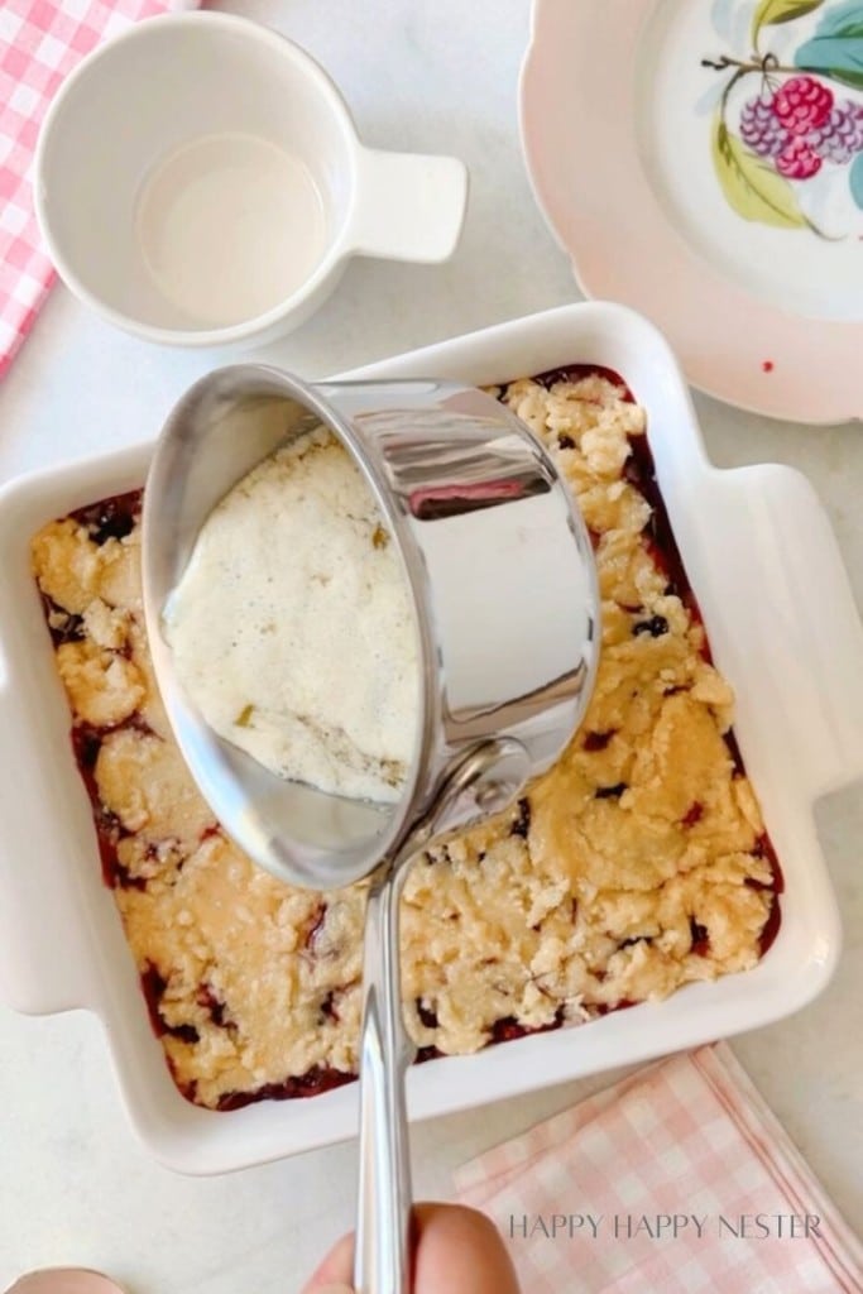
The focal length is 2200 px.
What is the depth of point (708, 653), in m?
0.639
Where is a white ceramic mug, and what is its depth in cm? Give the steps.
Pixel: (221, 183)
Opposite edges: (39, 157), (463, 219)
Apparent span = √((463 - 39)² + (219 - 157)²) = 429 px
Physical span ≈ 13.2 cm
Distance = focal length · physical span / apparent span = 2200 · 13.2 / 429 = 67.7 cm
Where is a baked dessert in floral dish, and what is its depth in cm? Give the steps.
Pixel: (478, 900)
Opposite edges: (115, 895), (737, 749)
Apparent span = √((737 - 115)² + (895 - 749)²) = 639 px
Physical span ≈ 18.6 cm
Distance = focal length · physical span / apparent span = 2200 · 18.6 / 639 = 64.0 cm
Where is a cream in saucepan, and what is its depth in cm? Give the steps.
Pixel: (302, 626)
Opposite edges: (271, 456), (337, 794)
Apparent span = √((337 - 271)² + (794 - 456)²) = 344 px
Physical span ≈ 9.2 cm
Distance = focal length · physical span / apparent span = 2200 · 9.2 / 344 = 58.8 cm
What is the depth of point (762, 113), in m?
0.683
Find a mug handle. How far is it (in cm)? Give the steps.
Pixel: (407, 206)
Opposite edges: (345, 230), (466, 185)
Apparent span = √((466 - 345)² + (230 - 185)²) = 129 px
Physical span ≈ 3.7 cm
Distance = focal length · physical span / apparent span = 2200 · 3.7 / 129 = 63.1 cm
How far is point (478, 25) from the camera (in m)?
0.699
